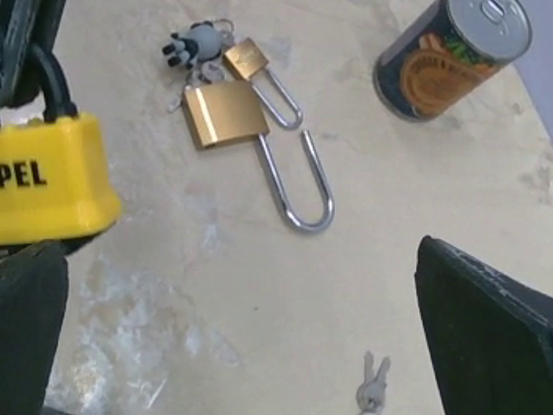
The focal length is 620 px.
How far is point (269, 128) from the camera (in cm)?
48.4
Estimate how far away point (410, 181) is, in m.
0.511
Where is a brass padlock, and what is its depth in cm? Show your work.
Location: (245, 58)
Opposite edges: (234, 44), (291, 129)
Size in the image = sqrt((291 - 234)^2 + (129 - 44)^2) = 102 px
Actual size ≈ 8.0 cm
Distance = focal length * actual size / size in the image = 620 * 8.0 / 102 = 48.6 cm
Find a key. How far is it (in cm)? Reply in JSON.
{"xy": [371, 395], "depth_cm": 43.1}
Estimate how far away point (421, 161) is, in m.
0.522
